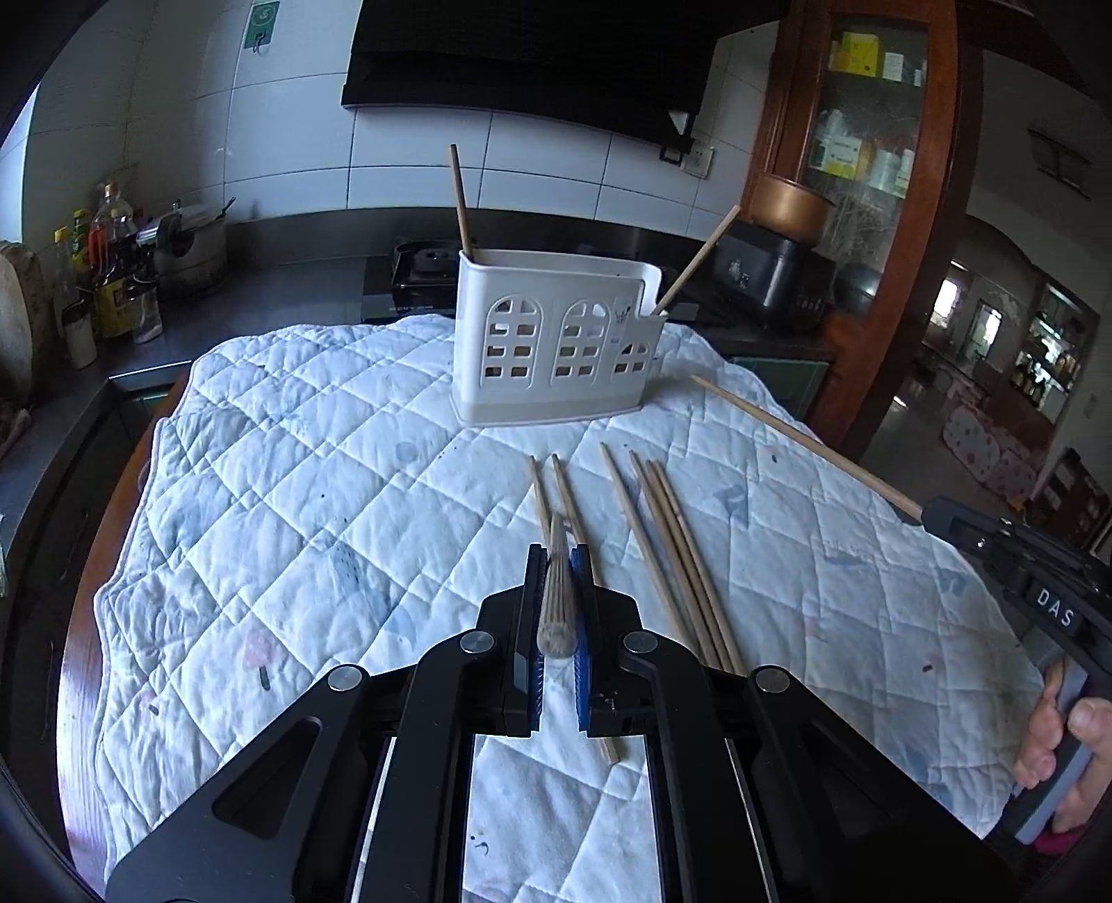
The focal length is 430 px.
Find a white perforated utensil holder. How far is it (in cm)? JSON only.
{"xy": [557, 337], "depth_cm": 34.8}
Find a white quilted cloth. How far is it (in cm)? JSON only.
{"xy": [322, 519], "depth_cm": 26.1}
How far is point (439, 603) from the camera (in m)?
0.230
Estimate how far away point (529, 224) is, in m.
1.002
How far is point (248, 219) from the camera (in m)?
0.712
